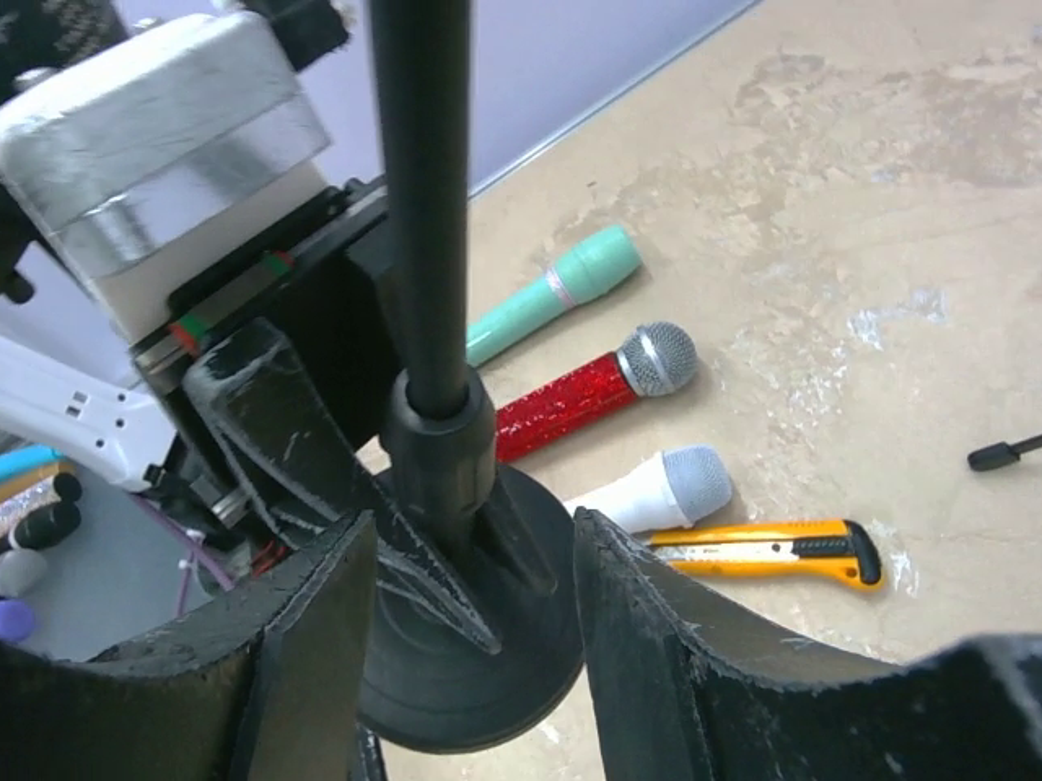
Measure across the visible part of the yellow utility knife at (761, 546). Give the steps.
Real size ≈ 12.5 cm
Endpoints: (650, 537), (877, 557)
Apparent size = √((877 − 650)² + (557 − 537)²) = 228 px
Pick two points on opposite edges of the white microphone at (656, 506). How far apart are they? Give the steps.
Real size ≈ 4.0 cm
Endpoints: (635, 469), (668, 528)
Apparent size = √((668 − 635)² + (528 − 469)²) = 68 px
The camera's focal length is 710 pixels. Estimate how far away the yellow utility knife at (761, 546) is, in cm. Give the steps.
Distance = focal length × real size / apparent size = 710 × 12.5 / 228 = 38.9 cm
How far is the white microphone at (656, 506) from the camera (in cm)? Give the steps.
Distance = focal length × real size / apparent size = 710 × 4.0 / 68 = 41.8 cm
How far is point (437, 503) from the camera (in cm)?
15.6
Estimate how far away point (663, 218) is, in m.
0.580
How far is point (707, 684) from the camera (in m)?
0.063
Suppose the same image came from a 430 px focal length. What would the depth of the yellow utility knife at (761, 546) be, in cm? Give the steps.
Distance = focal length × real size / apparent size = 430 × 12.5 / 228 = 23.6 cm
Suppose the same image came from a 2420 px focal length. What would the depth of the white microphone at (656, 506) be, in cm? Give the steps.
Distance = focal length × real size / apparent size = 2420 × 4.0 / 68 = 142.4 cm
